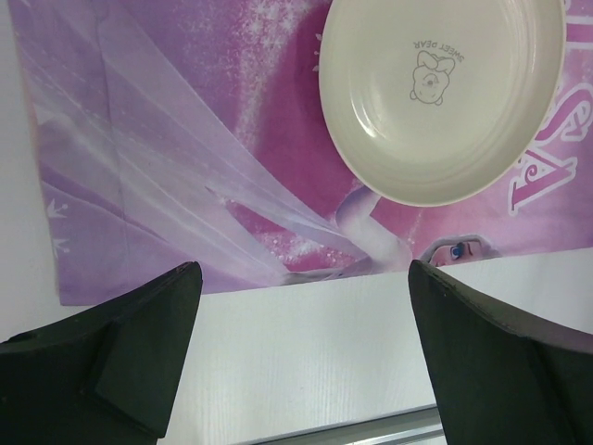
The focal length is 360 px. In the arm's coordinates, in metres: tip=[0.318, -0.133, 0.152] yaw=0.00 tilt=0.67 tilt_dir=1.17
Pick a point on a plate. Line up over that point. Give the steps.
Plate: pixel (440, 93)
Spot straight below the gripper: (254, 205)
Offset right in the image: about 0.148 m
Offset up in the image: about 0.081 m
Image right, in the arm's axes = (cos(yaw), sin(yaw)) = (cos(0.00), sin(0.00)) = (1.000, 0.000)
Image up, in the arm's axes = (-sin(yaw), cos(yaw)) = (0.000, 1.000)
Move = offset right * image right + offset up * image up = 0.148 * (1.000, 0.000) + 0.081 * (0.000, 1.000) = (0.148, 0.081) m
Goal = tip + move = (0.318, -0.133) + (0.148, 0.081) = (0.466, -0.052) m
Length of the move = sqrt(0.148^2 + 0.081^2) = 0.169 m
Lined up before the move (within 0.02 m)? 0.169 >= 0.02, so no
